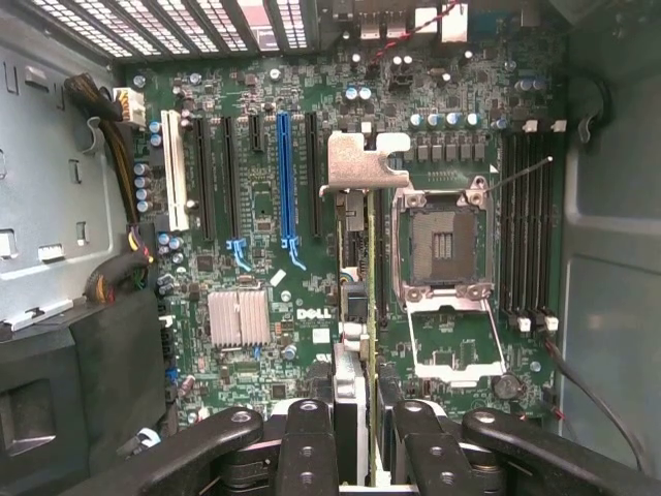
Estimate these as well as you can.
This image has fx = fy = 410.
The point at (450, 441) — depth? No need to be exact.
89 mm

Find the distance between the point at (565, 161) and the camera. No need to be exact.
301 mm

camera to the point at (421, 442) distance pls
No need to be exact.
89 mm

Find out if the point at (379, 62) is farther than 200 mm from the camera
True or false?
true

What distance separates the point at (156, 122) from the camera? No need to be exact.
294 mm

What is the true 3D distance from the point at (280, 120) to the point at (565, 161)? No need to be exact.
213 mm

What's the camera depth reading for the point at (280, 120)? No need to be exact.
291 mm

